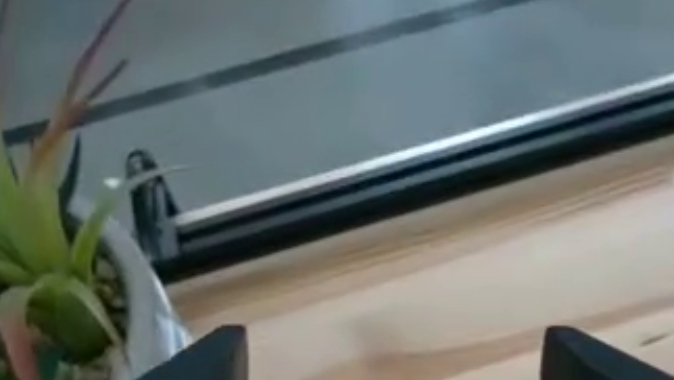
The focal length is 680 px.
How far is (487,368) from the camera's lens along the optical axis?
289mm

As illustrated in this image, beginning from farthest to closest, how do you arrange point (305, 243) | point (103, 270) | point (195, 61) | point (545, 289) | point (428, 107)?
point (195, 61)
point (428, 107)
point (305, 243)
point (545, 289)
point (103, 270)

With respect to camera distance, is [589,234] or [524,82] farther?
[524,82]

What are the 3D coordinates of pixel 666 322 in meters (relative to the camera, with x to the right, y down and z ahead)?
(0.146, 0.059, 0.293)

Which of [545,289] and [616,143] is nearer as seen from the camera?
[545,289]

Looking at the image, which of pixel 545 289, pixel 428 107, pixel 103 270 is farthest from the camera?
pixel 428 107

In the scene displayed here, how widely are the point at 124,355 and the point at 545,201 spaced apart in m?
0.239

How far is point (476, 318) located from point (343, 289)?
0.065 m

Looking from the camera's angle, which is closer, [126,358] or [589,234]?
[126,358]

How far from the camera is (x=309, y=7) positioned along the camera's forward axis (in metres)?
2.060

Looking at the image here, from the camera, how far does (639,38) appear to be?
177.8cm

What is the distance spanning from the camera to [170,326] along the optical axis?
19.1 cm

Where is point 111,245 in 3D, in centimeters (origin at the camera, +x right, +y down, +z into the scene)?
(-6.6, 1.6, 19.7)

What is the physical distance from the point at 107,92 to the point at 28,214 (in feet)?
6.096

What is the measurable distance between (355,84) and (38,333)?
166.0 centimetres

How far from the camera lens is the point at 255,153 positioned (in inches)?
65.62

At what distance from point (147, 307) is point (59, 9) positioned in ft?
7.611

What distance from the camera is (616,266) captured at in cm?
31.5

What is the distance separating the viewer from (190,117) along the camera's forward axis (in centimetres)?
178.6

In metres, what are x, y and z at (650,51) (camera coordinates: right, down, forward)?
(0.796, -0.350, 1.735)

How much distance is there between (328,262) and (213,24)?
184.1 cm

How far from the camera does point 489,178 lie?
13.98 inches

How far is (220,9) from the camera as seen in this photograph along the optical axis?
211.3cm
